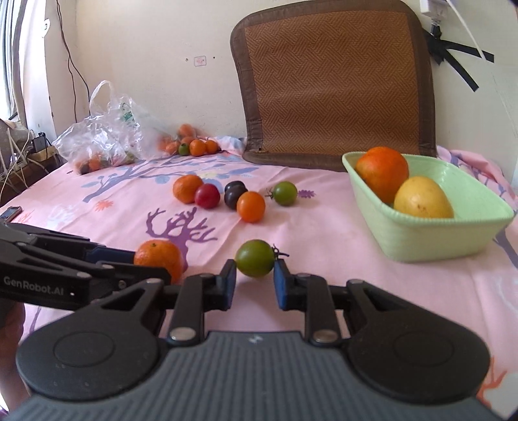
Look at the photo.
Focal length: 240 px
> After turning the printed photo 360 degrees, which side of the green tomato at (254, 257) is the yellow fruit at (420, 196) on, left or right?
Right
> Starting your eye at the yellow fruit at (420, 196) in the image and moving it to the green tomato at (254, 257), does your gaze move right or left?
Left
